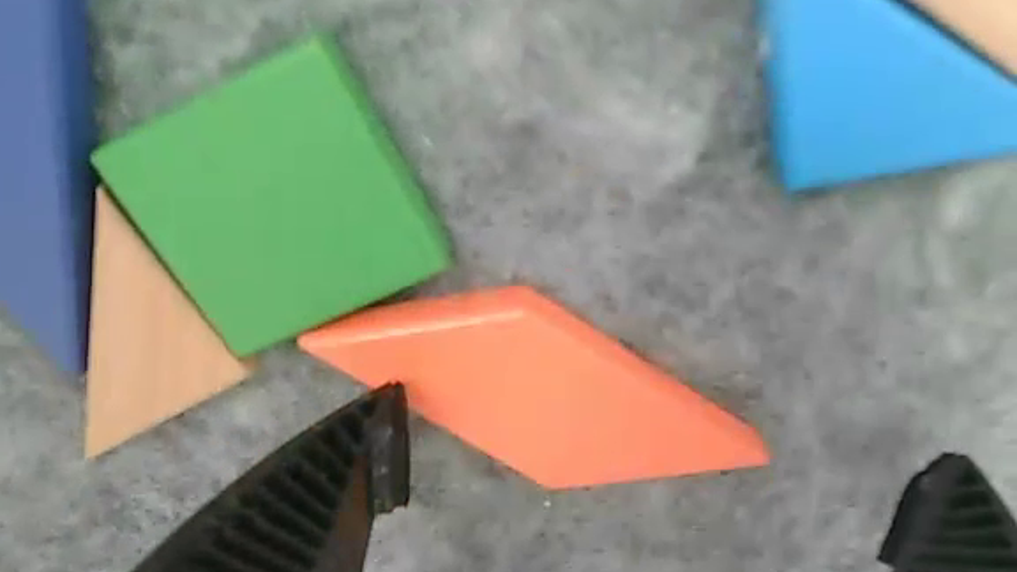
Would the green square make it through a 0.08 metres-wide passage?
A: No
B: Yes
B
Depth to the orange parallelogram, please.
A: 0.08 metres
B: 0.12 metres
B
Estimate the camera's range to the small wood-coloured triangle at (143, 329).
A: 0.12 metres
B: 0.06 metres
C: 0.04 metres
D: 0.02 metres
A
